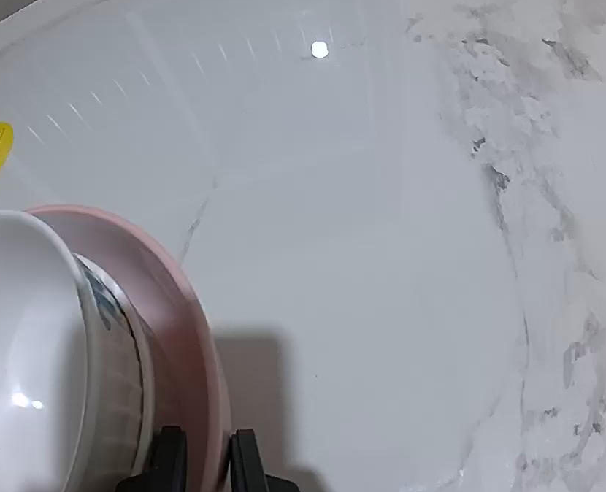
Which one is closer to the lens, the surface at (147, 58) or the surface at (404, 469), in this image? the surface at (404, 469)
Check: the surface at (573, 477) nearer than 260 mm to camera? yes
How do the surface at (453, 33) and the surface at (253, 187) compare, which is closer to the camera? the surface at (253, 187)
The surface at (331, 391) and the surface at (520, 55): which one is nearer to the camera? the surface at (331, 391)
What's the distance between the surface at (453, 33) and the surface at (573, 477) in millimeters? 276 mm
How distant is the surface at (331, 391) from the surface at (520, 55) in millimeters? 256 mm
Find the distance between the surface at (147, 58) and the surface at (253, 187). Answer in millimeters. 174 mm
